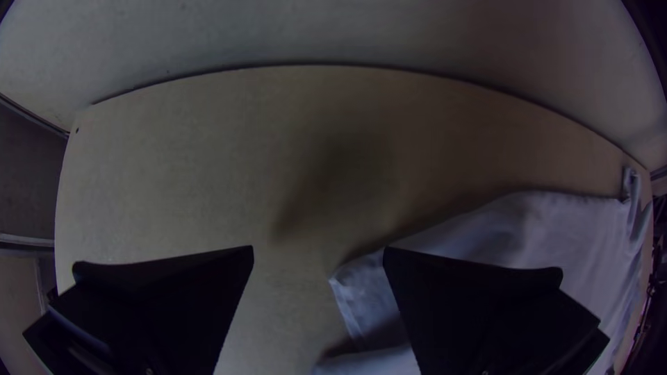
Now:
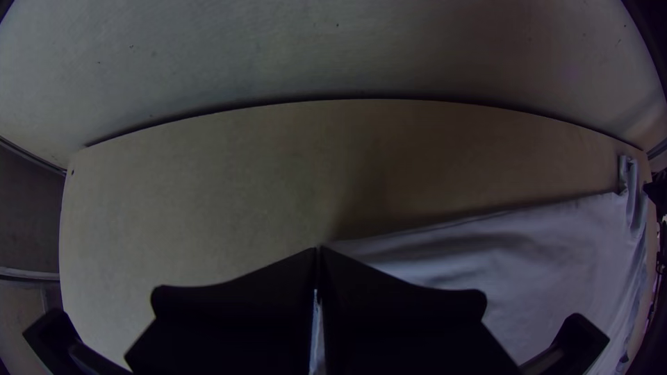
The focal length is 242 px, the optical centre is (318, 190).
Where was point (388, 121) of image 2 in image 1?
[413, 96]
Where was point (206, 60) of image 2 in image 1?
[237, 16]
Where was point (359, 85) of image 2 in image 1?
[386, 59]
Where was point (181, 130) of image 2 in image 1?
[201, 86]
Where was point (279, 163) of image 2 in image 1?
[305, 123]
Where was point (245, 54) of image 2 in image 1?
[279, 14]
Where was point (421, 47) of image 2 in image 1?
[451, 30]
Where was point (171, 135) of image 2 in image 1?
[190, 90]
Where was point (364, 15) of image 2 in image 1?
out of view
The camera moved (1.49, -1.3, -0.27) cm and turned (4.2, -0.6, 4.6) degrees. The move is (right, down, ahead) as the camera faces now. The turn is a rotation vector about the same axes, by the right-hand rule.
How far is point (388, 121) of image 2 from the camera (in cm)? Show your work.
Same point in image 1: (413, 96)
Lens distortion: too large to triangulate
Depth by eye ≈ 15.7 cm
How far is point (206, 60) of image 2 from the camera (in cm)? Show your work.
Same point in image 1: (237, 16)
Lens distortion: too large to triangulate
Depth by eye ≈ 13.2 cm
